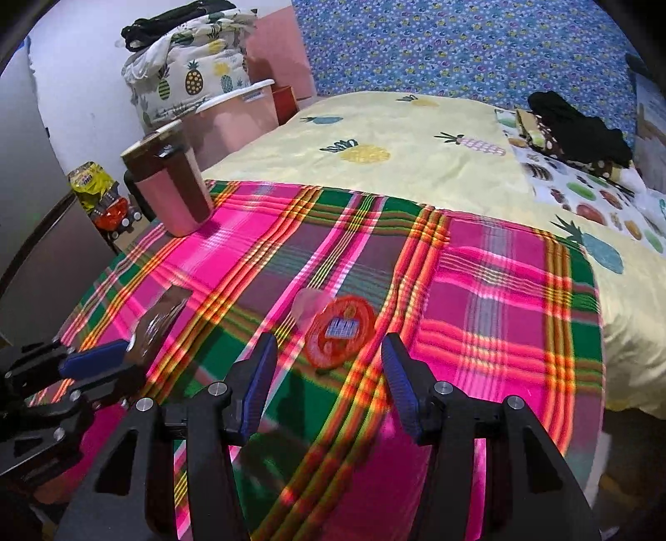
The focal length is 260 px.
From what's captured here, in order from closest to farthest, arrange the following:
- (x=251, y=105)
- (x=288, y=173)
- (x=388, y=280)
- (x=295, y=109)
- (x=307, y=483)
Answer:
(x=307, y=483) → (x=388, y=280) → (x=288, y=173) → (x=251, y=105) → (x=295, y=109)

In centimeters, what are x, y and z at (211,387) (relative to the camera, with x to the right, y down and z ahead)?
(-3.9, 3.8, 7.6)

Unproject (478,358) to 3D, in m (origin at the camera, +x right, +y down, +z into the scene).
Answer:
(0.095, 0.051, 0.132)

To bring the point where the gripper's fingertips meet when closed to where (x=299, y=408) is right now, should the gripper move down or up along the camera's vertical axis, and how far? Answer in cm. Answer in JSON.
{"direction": "down", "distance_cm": 4.2}

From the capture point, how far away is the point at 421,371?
8.7 centimetres

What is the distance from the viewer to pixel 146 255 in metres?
0.283

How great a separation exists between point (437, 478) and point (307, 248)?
0.205 m

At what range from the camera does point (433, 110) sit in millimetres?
716

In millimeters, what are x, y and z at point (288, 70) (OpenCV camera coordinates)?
(-199, -1084, 1023)

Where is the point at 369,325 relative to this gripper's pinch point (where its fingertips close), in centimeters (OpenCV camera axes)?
(2.5, -0.7, 2.2)

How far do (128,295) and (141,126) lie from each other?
1148 millimetres

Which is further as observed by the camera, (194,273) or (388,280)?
(194,273)

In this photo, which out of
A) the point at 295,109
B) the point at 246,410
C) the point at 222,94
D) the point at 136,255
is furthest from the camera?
the point at 295,109

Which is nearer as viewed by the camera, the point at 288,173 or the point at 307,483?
the point at 307,483

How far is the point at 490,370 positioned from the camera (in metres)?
0.125

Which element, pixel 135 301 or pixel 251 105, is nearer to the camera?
pixel 135 301

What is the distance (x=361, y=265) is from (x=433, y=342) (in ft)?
0.275

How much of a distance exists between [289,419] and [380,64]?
1270 mm

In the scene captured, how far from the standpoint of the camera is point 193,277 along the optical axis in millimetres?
231

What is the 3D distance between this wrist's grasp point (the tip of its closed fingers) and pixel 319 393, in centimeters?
3.6

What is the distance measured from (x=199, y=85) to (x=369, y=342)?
943mm

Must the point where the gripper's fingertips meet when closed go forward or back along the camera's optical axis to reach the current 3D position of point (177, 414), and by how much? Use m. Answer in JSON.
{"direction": "back", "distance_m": 0.064}

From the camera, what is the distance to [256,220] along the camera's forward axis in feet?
0.895

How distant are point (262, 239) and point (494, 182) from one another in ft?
1.407

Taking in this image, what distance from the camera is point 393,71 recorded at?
0.835 m

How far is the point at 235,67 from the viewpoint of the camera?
67.5 centimetres

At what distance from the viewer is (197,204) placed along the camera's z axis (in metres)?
0.241
